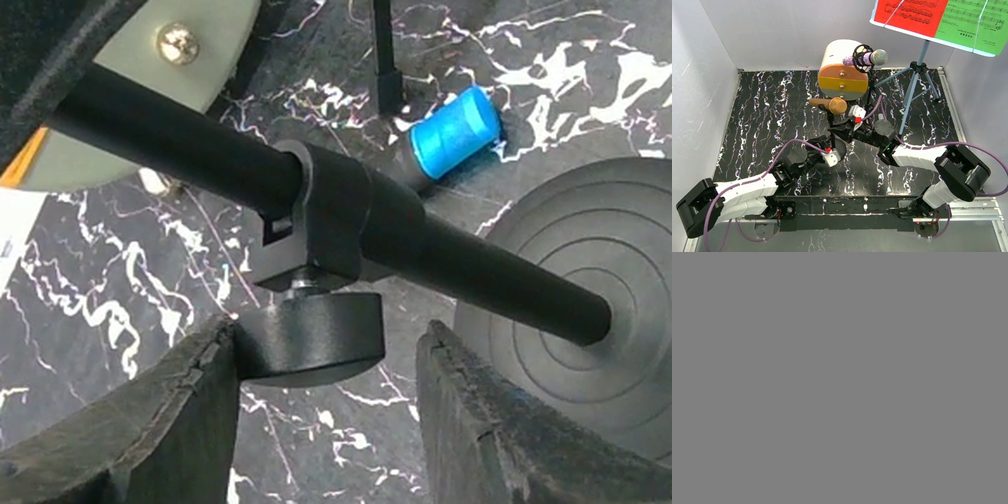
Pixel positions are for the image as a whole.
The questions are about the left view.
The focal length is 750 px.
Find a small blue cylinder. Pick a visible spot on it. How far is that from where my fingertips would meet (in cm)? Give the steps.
Where the fingertips would meet: pixel (326, 331), depth: about 14.9 cm
Small blue cylinder: pixel (455, 132), depth: about 29.4 cm
Forward = object depth - fingertip depth = 29.4 - 14.9 = 14.5 cm
Right of the fingertips: about 4.8 cm
Down from the fingertips: about -6.1 cm
Straight-line distance = sqrt(forward^2 + right^2 + down^2) = sqrt(14.5^2 + 4.8^2 + (-6.1)^2) = 16.4 cm
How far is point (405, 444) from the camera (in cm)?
28.5
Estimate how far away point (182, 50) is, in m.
0.389
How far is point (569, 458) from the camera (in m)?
0.078
